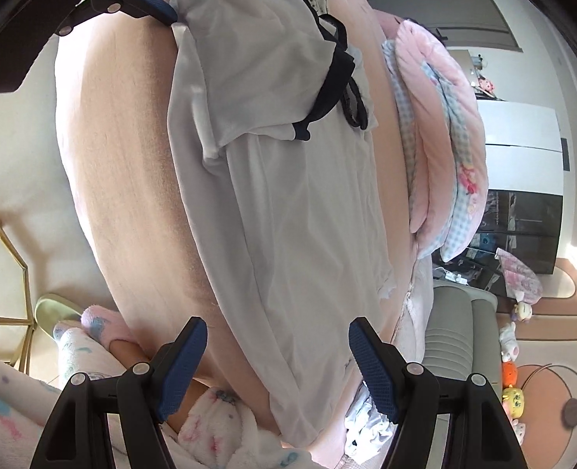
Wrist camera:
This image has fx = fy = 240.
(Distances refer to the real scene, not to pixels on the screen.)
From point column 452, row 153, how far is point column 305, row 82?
80 centimeters
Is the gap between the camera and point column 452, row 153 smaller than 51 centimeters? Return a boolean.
false
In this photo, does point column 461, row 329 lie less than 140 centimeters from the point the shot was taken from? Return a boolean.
true
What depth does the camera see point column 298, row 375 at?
17 centimeters
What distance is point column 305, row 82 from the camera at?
12 centimeters
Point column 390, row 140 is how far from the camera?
57 centimeters
